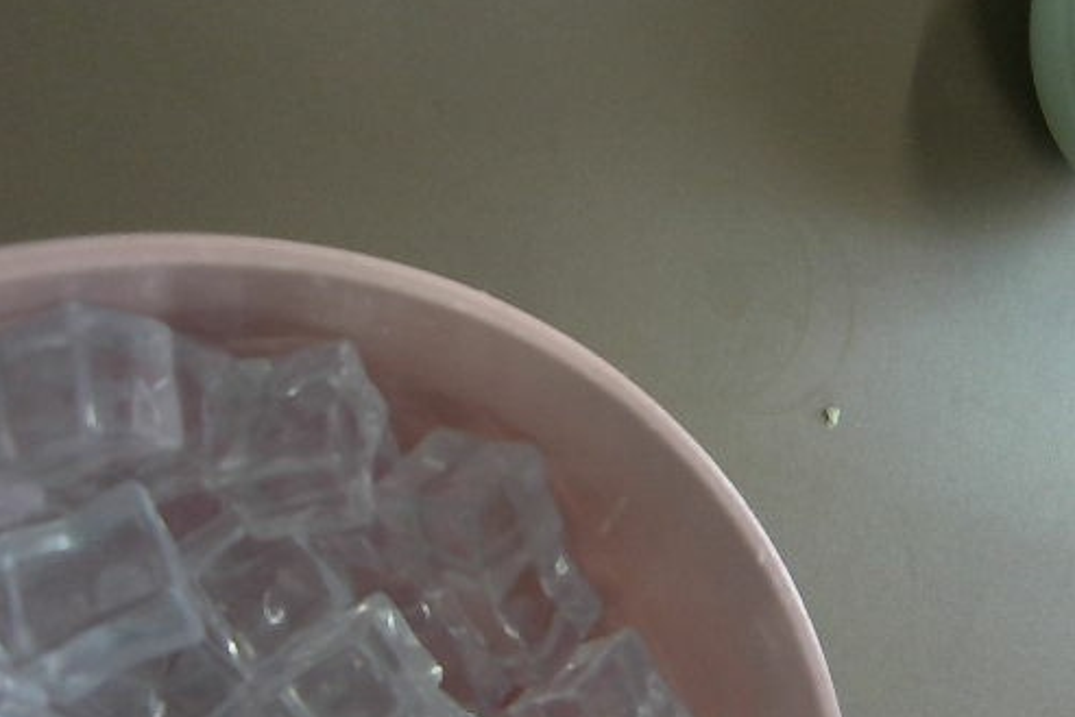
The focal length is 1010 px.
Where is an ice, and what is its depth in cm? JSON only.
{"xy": [99, 600], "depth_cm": 15.6}
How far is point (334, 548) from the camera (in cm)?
17.4
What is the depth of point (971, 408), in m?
0.304
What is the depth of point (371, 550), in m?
0.175
